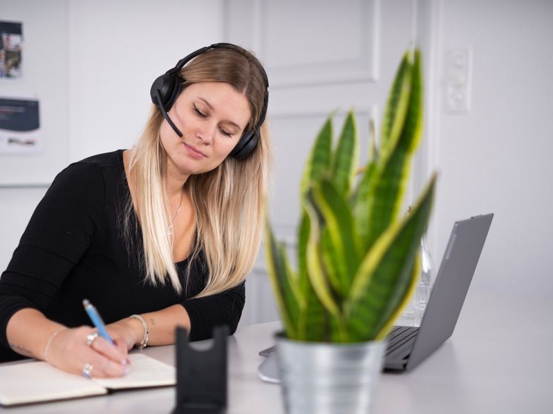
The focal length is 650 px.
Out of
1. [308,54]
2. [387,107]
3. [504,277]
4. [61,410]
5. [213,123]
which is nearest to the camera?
[387,107]

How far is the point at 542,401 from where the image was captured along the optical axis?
0.92m

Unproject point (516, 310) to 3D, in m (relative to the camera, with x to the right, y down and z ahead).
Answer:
(0.61, 0.26, 1.65)

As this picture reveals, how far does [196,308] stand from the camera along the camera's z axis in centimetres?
137

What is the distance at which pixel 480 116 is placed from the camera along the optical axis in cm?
238

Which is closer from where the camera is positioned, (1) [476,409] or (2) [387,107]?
(2) [387,107]

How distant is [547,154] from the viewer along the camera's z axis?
2.25 metres

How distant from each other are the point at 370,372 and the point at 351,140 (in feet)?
0.79

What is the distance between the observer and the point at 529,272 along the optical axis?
7.54 feet

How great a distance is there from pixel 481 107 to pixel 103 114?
1.58m

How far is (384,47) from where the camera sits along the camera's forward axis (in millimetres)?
2615

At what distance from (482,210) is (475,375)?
4.73 ft

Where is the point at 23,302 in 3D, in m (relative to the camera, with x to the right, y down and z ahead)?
(-0.46, 0.17, 1.18)

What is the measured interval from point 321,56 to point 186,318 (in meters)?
1.77

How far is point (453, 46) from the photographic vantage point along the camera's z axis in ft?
7.95

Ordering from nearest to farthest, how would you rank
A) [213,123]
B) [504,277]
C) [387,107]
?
[387,107] → [213,123] → [504,277]

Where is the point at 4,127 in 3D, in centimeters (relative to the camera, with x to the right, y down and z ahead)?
(-109, -32, 257)

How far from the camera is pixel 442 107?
2453mm

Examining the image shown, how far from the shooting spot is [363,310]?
59 cm

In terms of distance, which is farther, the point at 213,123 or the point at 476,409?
the point at 213,123

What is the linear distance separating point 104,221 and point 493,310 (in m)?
0.98

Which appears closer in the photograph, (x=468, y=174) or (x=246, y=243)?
(x=246, y=243)

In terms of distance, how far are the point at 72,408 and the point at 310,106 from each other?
7.10 ft
